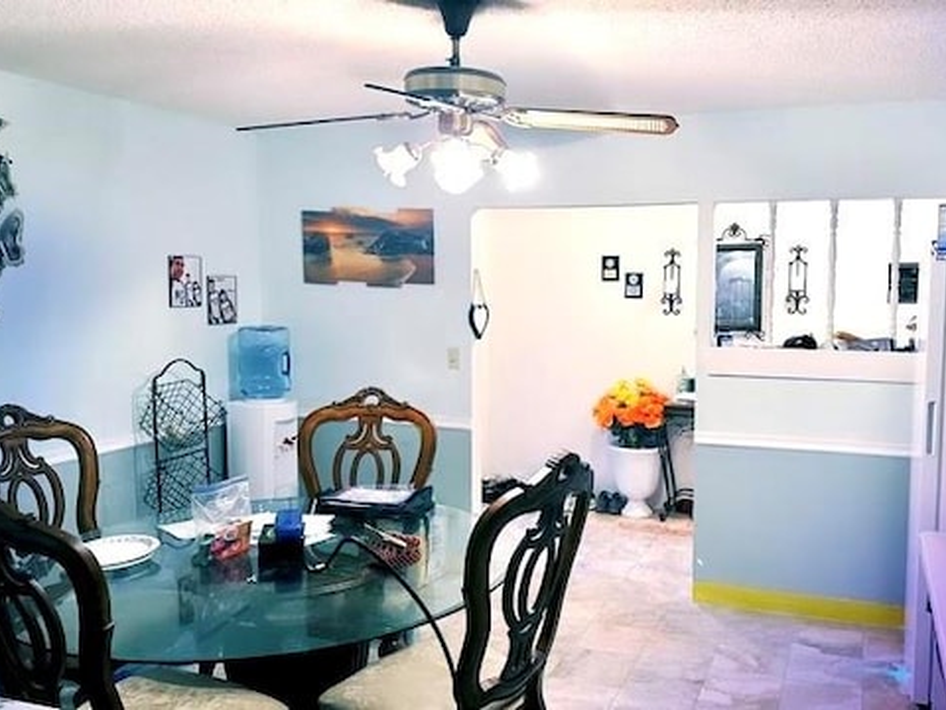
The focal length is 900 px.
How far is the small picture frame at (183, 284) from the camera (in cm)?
409.8
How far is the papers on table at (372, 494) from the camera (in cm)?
283.2
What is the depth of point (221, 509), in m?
2.535
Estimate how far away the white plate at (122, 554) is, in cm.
239.6
